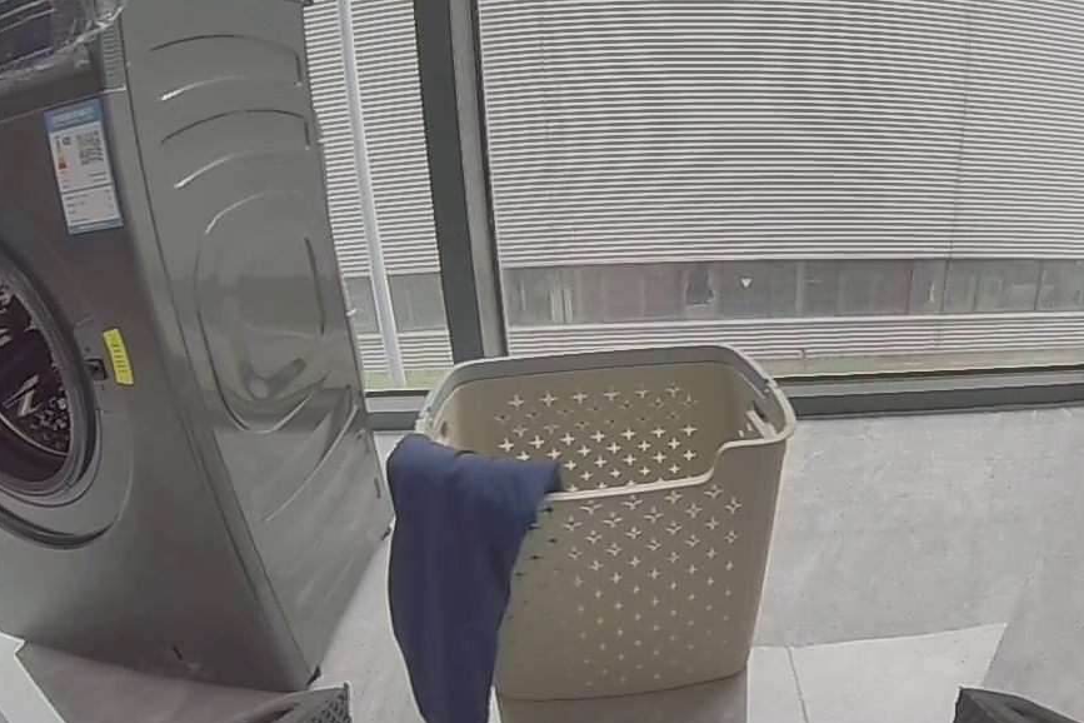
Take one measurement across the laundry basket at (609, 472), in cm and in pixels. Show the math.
Actual span ≈ 41.3 cm
Opposite edges: (600, 352), (628, 692)
Span in pixels = √((628 − 600)² + (692 − 352)²) = 341 px
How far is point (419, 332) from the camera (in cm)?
129.8
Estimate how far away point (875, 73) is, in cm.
114.7
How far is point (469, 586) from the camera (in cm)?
55.1
